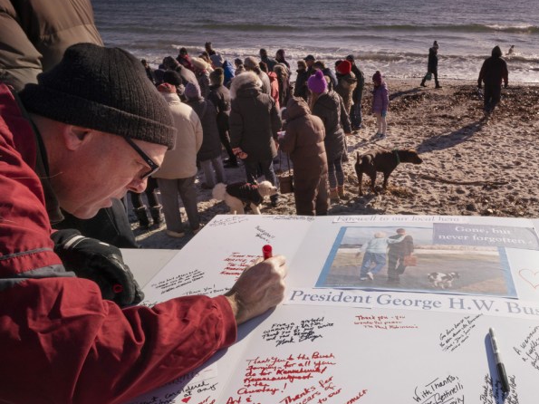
What distance is the eyeglasses from the camera at?
(A) 193mm (B) 377mm (C) 737mm (D) 98mm
C
Report the depth value at the black knit hat at (102, 95).
(A) 317mm (B) 667mm (C) 1404mm
B
i need the depth for the surface at (516, 361)
(A) 113mm (B) 741mm (C) 396mm (D) 212mm
B
Can you tell how far the surface at (402, 243) is from the camera?
(A) 548mm (B) 1064mm
B
Range to the surface at (91, 61)?
(A) 675mm (B) 1279mm (C) 188mm (D) 356mm
A
I'd like the distance from the camera to the surface at (65, 335).
(A) 559mm (B) 263mm (C) 2521mm (D) 1187mm
A
